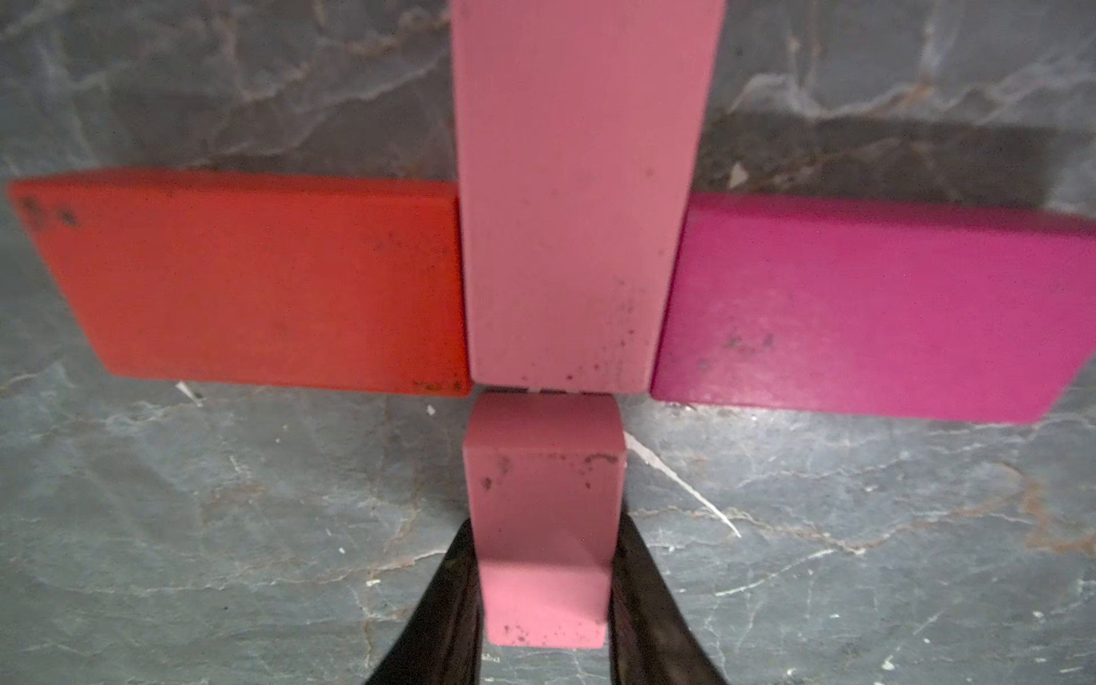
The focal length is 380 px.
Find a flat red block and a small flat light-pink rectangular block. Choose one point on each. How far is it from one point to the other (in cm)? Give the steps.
Flat red block: pixel (261, 285), depth ≈ 5.4 cm
Small flat light-pink rectangular block: pixel (542, 475), depth ≈ 6.8 cm
Difference in the image plane ≈ 5.0 cm
Depth difference = 6.8 - 5.4 = 1.4 cm
Total distance = √(difference in the image plane² + depth difference²) = √(5.0² + 1.4²) = 5.2 cm
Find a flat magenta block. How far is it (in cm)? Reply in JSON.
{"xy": [859, 307], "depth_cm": 5.2}
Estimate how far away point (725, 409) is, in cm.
7.8
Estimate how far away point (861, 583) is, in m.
0.101
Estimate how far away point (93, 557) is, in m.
0.111
